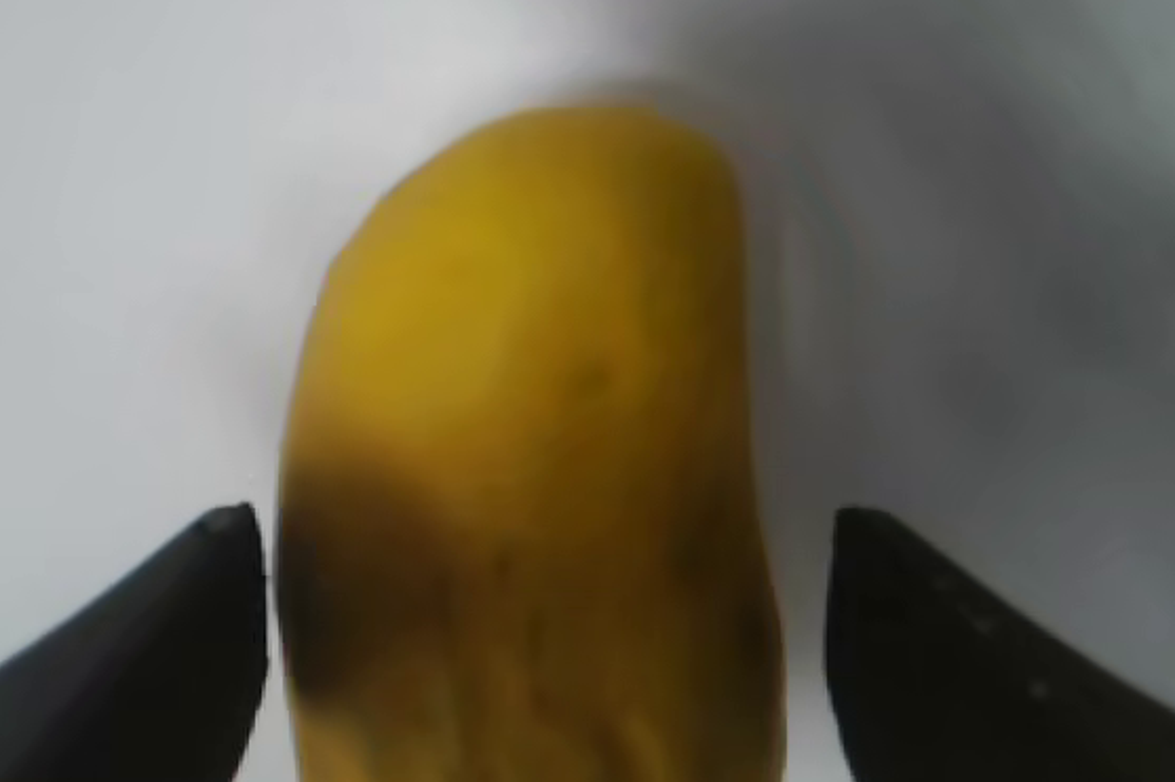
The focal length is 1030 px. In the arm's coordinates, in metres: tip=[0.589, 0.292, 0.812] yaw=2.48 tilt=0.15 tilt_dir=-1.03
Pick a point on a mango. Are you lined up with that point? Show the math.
Mango: pixel (530, 509)
Where the gripper would land: (542, 611)
Gap right in the picture ≈ 0.000 m
Gap up in the picture ≈ 0.016 m
Picture right, in the arm's axes = (cos(yaw), sin(yaw)) = (cos(2.48), sin(2.48)) = (-0.789, 0.614)
Picture up, in the arm's axes = (-sin(yaw), cos(yaw)) = (-0.614, -0.789)
Move = gap right * picture right + gap up * picture up = 0.000 * (-0.789, 0.614) + 0.016 * (-0.614, -0.789) = (-0.010, -0.013) m
Goal = tip + move = (0.589, 0.292) + (-0.010, -0.013) = (0.579, 0.279) m
Length of the move = sqrt((-0.010)^2 + (-0.013)^2) = 0.016 m
Lined up (within 0.02 m)? 0.016 < 0.02, so yes
